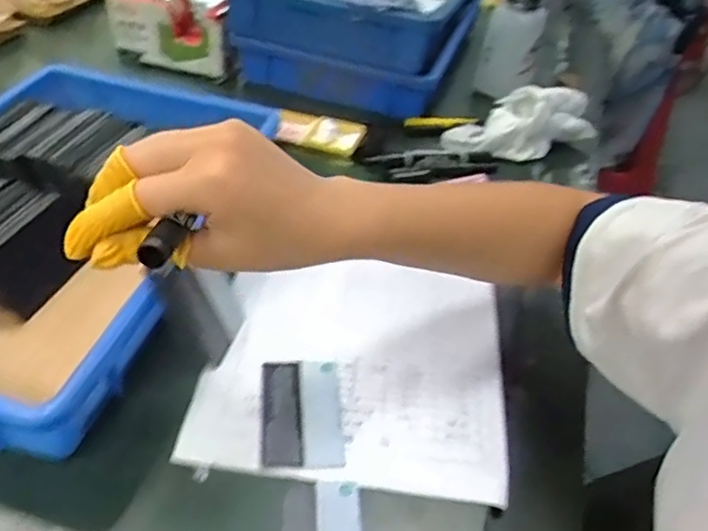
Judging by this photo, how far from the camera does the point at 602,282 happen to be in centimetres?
38.4

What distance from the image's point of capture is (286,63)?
0.71 m

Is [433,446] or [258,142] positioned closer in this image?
[258,142]

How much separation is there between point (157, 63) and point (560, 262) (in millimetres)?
529

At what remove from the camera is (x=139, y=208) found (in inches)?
11.90

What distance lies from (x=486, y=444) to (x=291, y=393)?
0.13m

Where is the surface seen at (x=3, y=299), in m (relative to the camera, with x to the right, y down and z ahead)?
(-0.247, 0.024, 0.460)

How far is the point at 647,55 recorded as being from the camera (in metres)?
1.58

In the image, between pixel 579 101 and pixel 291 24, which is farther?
pixel 579 101

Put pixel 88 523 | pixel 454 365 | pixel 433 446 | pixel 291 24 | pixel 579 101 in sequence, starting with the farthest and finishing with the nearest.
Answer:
pixel 579 101, pixel 291 24, pixel 454 365, pixel 433 446, pixel 88 523

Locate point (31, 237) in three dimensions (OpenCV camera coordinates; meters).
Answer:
(-0.234, -0.020, 0.474)

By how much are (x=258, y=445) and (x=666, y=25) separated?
155.6 centimetres

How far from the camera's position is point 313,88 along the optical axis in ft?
2.39

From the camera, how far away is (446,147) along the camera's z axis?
672 mm

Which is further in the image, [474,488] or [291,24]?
[291,24]

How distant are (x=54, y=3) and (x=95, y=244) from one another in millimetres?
657

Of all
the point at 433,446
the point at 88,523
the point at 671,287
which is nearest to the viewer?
the point at 671,287

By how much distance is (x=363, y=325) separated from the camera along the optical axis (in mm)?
541

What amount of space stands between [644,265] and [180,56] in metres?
0.57

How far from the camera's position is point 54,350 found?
1.425 feet

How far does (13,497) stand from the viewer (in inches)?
14.50

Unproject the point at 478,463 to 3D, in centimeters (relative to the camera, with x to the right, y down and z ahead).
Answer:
(7.9, 12.6, 41.4)

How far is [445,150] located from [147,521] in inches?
17.68
